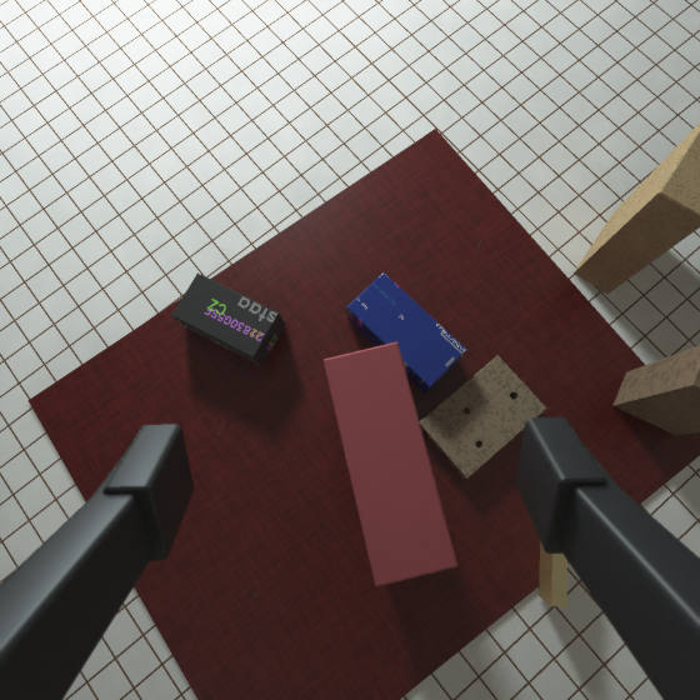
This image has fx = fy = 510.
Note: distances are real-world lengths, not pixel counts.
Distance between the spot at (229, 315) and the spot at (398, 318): 109 millimeters
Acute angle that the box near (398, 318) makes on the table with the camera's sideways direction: 45 degrees
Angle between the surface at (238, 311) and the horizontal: 0 degrees
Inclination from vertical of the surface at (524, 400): 88 degrees
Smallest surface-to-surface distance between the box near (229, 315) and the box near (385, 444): 58 millimeters
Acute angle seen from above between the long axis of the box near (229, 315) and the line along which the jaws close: 29 degrees
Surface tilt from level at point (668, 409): 90 degrees
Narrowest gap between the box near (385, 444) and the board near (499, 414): 14 millimeters
